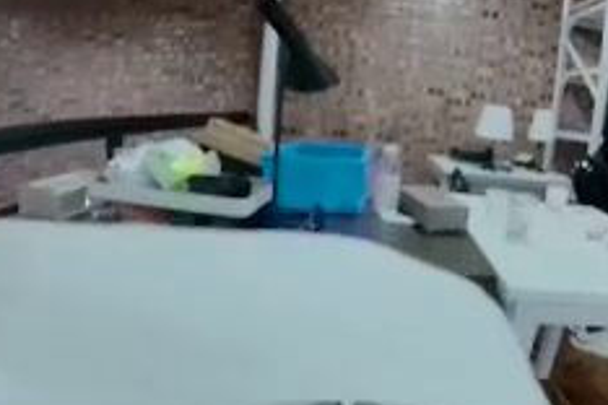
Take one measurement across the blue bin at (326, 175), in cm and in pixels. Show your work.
Physical span ≈ 24.2 cm
Opposite edges: (279, 179), (367, 179)
Span in pixels = 367 - 279 = 88 px
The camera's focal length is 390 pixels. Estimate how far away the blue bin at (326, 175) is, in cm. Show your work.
Depth = focal length * physical span / span in pixels = 390 * 24.2 / 88 = 107.2 cm
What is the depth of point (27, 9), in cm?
292.2
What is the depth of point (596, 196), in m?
1.609
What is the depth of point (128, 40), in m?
2.914
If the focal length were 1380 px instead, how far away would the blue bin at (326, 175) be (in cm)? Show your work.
Depth = focal length * physical span / span in pixels = 1380 * 24.2 / 88 = 379.5 cm
